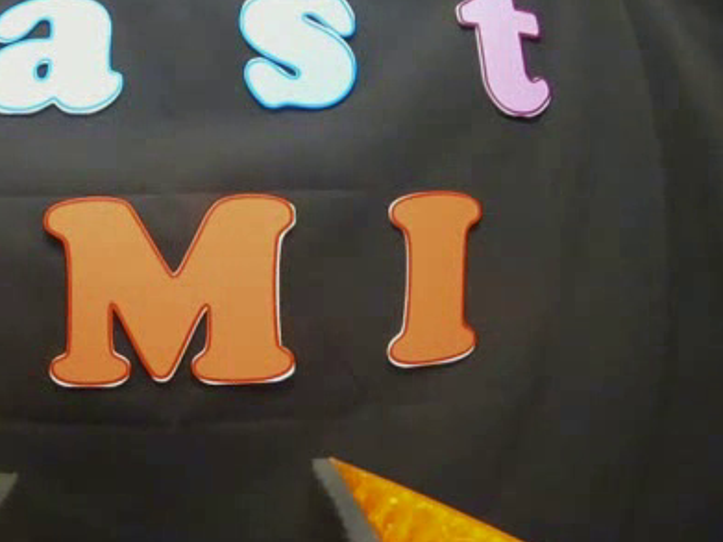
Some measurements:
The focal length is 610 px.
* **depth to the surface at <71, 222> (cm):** 85.3
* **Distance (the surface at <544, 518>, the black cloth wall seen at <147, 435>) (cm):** 81.0
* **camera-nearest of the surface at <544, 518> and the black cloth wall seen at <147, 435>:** black cloth wall seen at <147, 435>
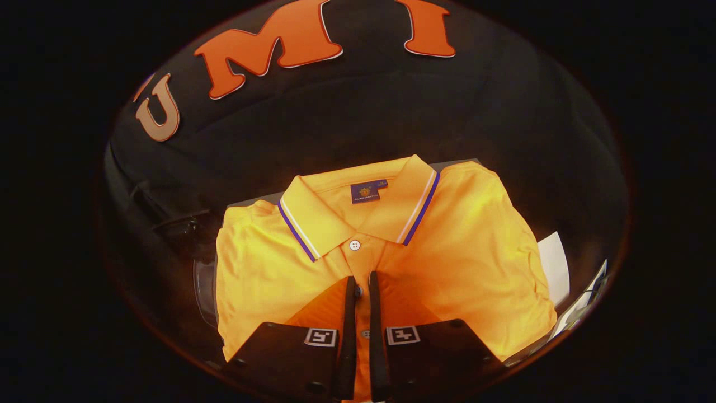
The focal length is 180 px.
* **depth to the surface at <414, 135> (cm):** 57.9
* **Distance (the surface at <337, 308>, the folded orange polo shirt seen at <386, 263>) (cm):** 7.3
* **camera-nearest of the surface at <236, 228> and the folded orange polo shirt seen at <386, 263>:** folded orange polo shirt seen at <386, 263>
